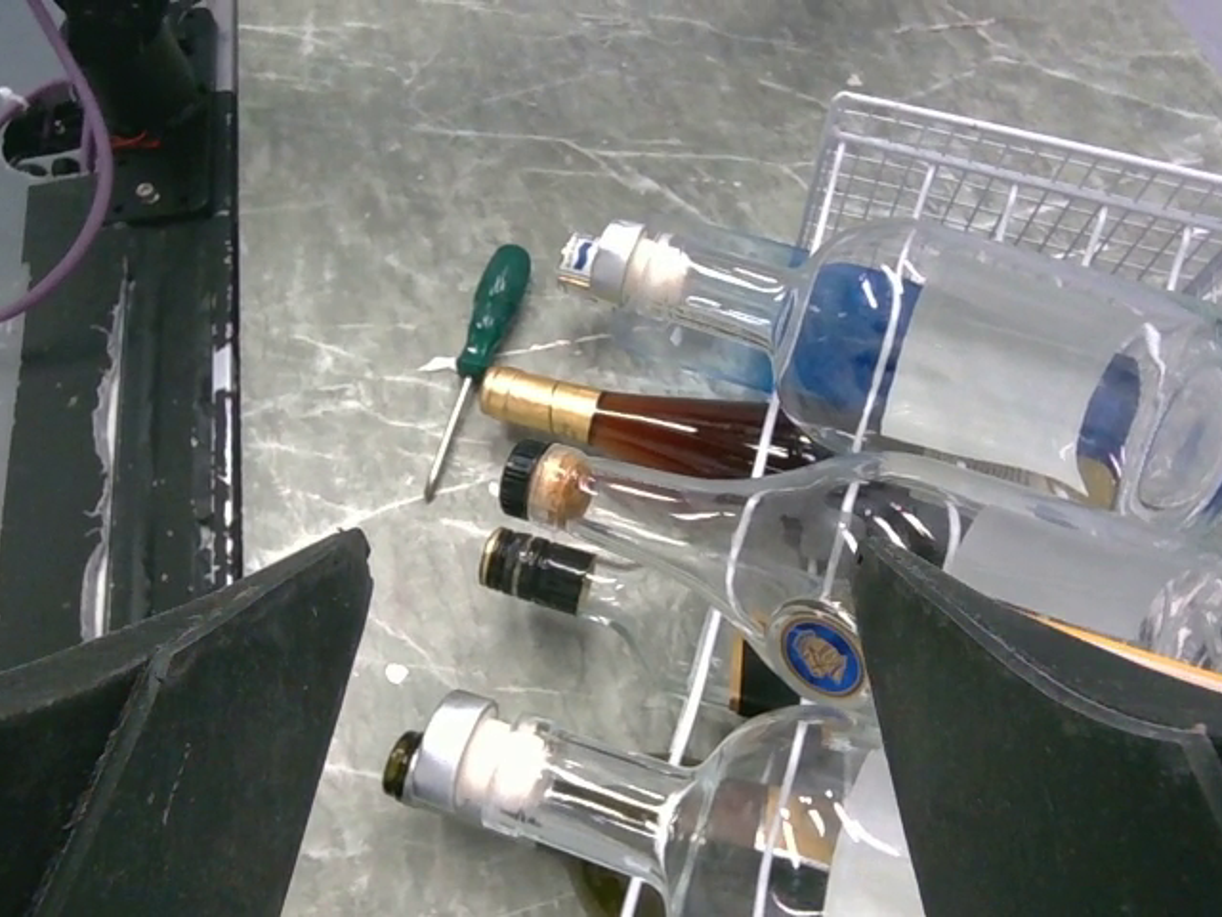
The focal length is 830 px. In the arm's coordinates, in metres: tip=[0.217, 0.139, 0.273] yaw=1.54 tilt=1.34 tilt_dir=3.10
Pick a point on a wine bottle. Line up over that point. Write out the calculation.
Wine bottle: pixel (760, 831)
Spot straight below the gripper: (614, 753)
Gap right in the picture ≈ 0.039 m
Gap up in the picture ≈ -0.041 m
Picture right, in the arm's axes = (cos(yaw), sin(yaw)) = (cos(1.54), sin(1.54)) = (0.031, 1.000)
Picture up, in the arm's axes = (-sin(yaw), cos(yaw)) = (-1.000, 0.031)
Move = gap right × picture right + gap up × picture up = 0.039 × (0.031, 1.000) + (-0.041) × (-1.000, 0.031) = (0.042, 0.038) m
Goal = tip + move = (0.217, 0.139) + (0.042, 0.038) = (0.259, 0.177) m
Distance to move = √(0.042² + 0.038²) = 0.057 m
Lined up before moving (within 0.02 m)? 0.057 ≥ 0.02, so no
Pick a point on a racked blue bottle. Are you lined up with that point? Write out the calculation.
Racked blue bottle: pixel (1064, 377)
Spot straight below the gripper: (614, 753)
Gap right in the picture ≈ 0.151 m
Gap up in the picture ≈ 0.099 m
Picture right, in the arm's axes = (cos(yaw), sin(yaw)) = (cos(1.54), sin(1.54)) = (0.031, 1.000)
Picture up, in the arm's axes = (-sin(yaw), cos(yaw)) = (-1.000, 0.031)
Move = gap right × picture right + gap up × picture up = 0.151 × (0.031, 1.000) + 0.099 × (-1.000, 0.031) = (-0.094, 0.154) m
Goal = tip + move = (0.217, 0.139) + (-0.094, 0.154) = (0.123, 0.293) m
Distance to move = √((-0.094)² + 0.154²) = 0.180 m
Lined up (within 0.02 m)? 0.180 ≥ 0.02, so no
